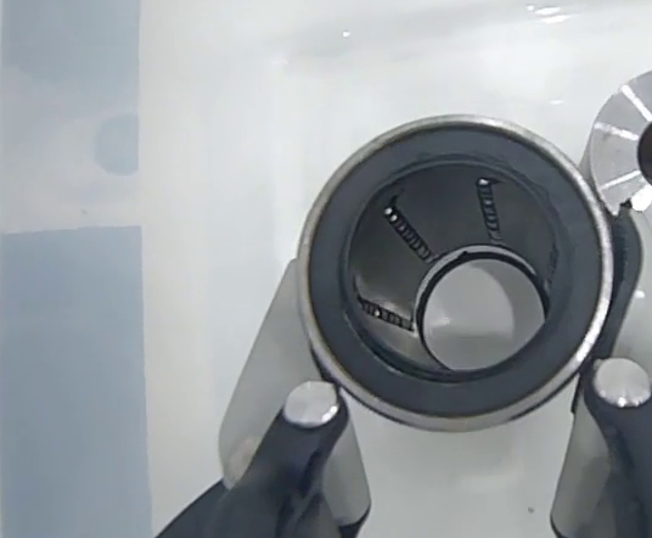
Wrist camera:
Estimate, in the real 3D scene, the distance from pixel (290, 160) to pixel (150, 472). No need to be exact.
Answer: 10 centimeters.
Estimate, in the real 3D scene, the distance from pixel (294, 91) to pixel (365, 365). No need to be exact.
Answer: 11 centimeters.
Estimate, in the real 3D scene, the distance from pixel (89, 228) to pixel (214, 281). No need to be exact.
Answer: 7 centimeters.
What depth does the camera see pixel (214, 281) at? No need to be exact.
Answer: 19 centimeters.
Could you estimate how far pixel (412, 491) is from the camera? No need to be exact.
Answer: 16 centimeters.
depth from camera for pixel (294, 91)
No need to be exact.
Answer: 19 centimeters.
Along the viewing direction, how far away is pixel (150, 472)? No need to be exact.
Answer: 19 centimeters.
Depth ordering question: pixel (89, 228) in front of pixel (290, 160) relative to the camera?
Answer: Yes.
